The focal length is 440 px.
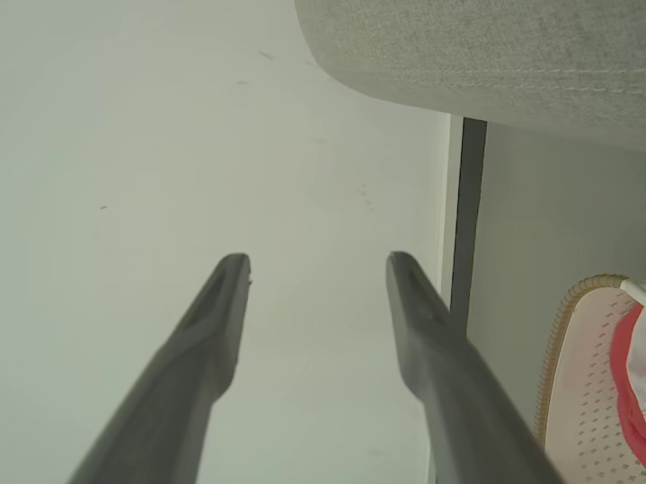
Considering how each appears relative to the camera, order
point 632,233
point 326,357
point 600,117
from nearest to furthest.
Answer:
1. point 600,117
2. point 632,233
3. point 326,357

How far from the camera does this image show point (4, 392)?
2.266 feet

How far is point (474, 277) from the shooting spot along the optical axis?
2.580 ft

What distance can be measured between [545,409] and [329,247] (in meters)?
0.387

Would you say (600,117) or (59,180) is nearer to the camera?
(600,117)

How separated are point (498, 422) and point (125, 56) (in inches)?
24.14

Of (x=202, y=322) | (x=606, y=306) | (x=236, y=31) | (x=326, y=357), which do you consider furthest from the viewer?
(x=326, y=357)

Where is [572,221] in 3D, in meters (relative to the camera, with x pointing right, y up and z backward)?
(0.323, 0.027, -0.554)

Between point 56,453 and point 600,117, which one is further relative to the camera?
point 56,453

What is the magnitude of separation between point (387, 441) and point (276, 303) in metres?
0.436

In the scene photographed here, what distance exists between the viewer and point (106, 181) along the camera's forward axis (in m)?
0.603

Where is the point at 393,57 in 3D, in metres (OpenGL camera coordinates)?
(0.042, 0.110, -0.262)

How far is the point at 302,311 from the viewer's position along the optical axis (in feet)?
2.456

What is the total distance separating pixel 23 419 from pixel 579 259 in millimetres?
892

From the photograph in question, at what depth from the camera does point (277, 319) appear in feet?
2.446

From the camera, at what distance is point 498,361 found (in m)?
0.749

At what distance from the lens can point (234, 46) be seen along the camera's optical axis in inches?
22.48

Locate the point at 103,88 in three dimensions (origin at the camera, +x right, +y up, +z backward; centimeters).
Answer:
(-27.7, 19.4, -55.9)

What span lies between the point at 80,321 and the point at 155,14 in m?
0.456

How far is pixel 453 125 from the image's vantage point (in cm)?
66.4

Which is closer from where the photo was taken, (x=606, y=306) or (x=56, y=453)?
(x=606, y=306)

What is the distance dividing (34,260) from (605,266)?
761 millimetres

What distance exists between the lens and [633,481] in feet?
1.488
